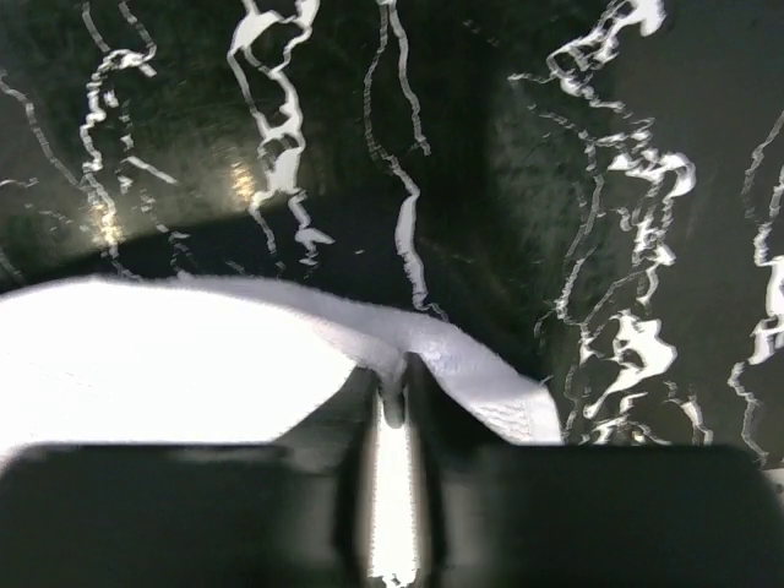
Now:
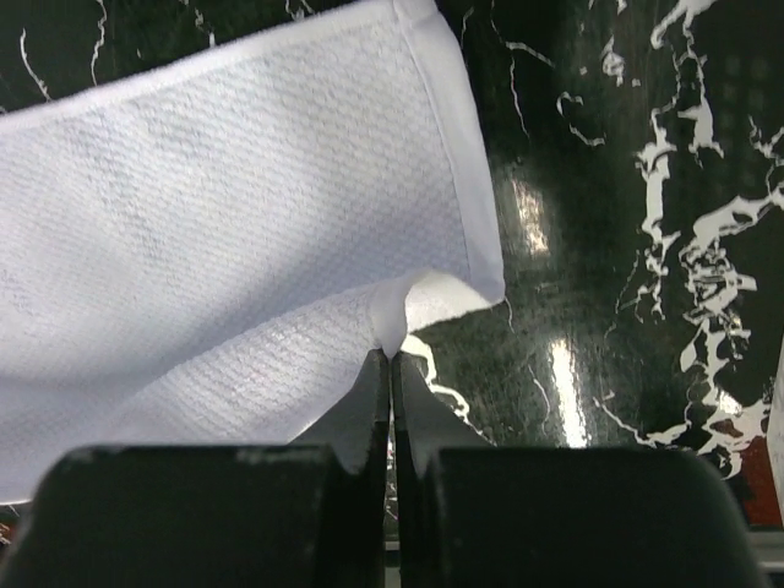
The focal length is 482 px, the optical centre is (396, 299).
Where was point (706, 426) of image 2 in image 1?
out of view
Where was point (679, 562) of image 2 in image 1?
on the gripper
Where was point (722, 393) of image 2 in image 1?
out of view
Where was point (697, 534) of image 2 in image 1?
on the gripper
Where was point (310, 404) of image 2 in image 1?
out of view
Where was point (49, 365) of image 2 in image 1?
out of view
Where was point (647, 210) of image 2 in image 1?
hidden
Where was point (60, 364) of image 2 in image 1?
out of view
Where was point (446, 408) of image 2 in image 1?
on the gripper
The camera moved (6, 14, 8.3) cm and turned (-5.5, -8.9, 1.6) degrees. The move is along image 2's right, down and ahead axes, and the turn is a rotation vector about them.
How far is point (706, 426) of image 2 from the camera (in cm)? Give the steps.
Same point in image 1: out of view, so can't triangulate
Depth ~ 23.9 cm
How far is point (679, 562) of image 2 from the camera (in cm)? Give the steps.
Same point in image 1: it moves with the camera, so can't triangulate
Depth ~ 2.9 cm
